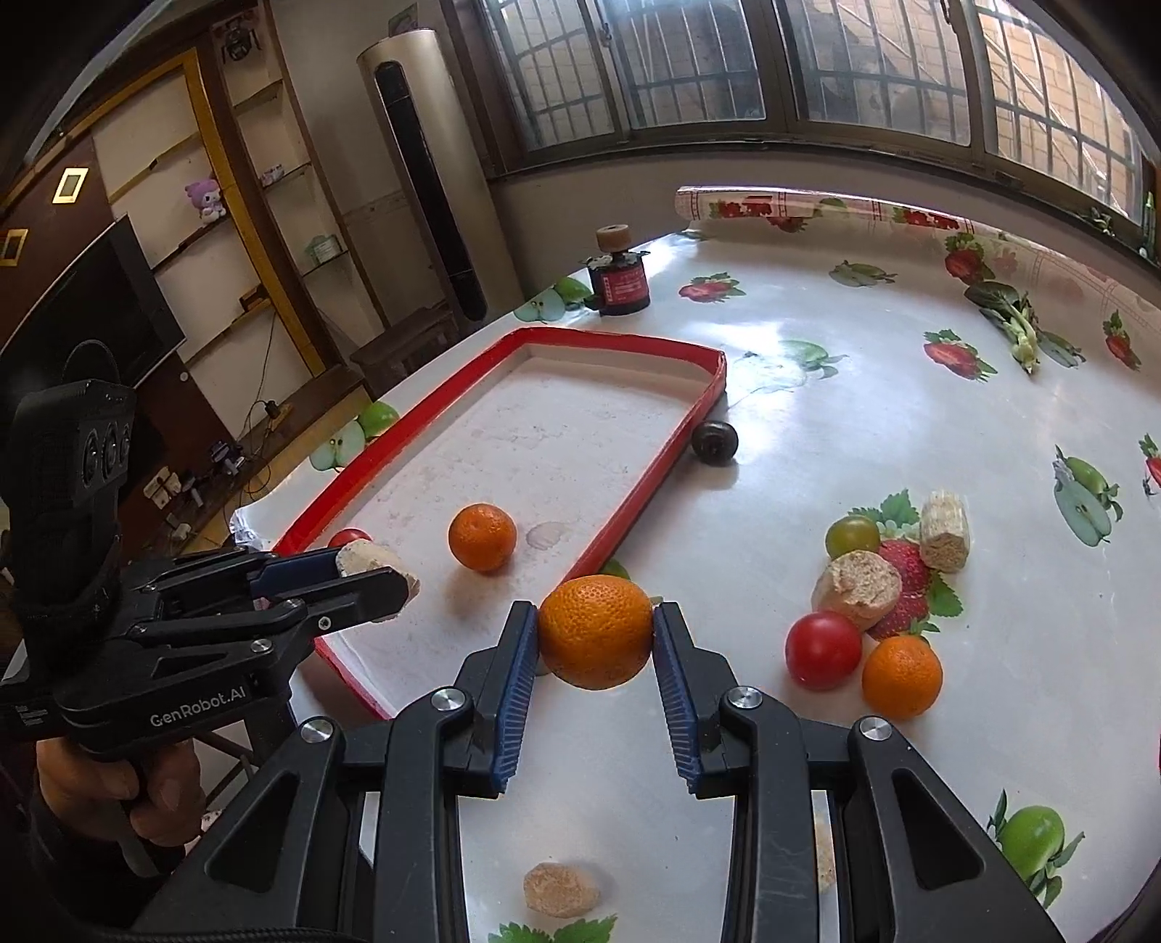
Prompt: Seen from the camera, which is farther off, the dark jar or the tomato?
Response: The dark jar.

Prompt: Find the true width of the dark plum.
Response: Around 29 millimeters.

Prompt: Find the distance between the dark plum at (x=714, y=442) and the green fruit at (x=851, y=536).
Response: Around 97 millimeters.

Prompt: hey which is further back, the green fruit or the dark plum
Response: The dark plum.

